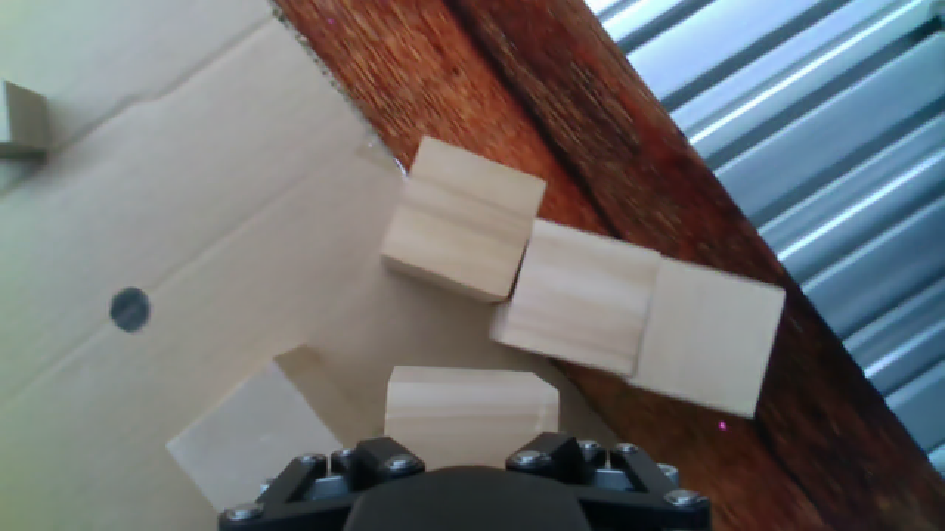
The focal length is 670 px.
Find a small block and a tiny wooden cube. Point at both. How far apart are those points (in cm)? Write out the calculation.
Small block: pixel (572, 317), depth: about 29.7 cm
Tiny wooden cube: pixel (470, 201), depth: about 29.7 cm
Offset in the image plane: about 6.9 cm
Depth offset = 29.7 - 29.7 = 0.0 cm
Total distance = sqrt(offset in the image plane^2 + depth offset^2) = sqrt(6.9^2 + 0.0^2) = 6.9 cm
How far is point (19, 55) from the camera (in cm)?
35.1
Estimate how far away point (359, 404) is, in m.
0.349
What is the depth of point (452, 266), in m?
0.294
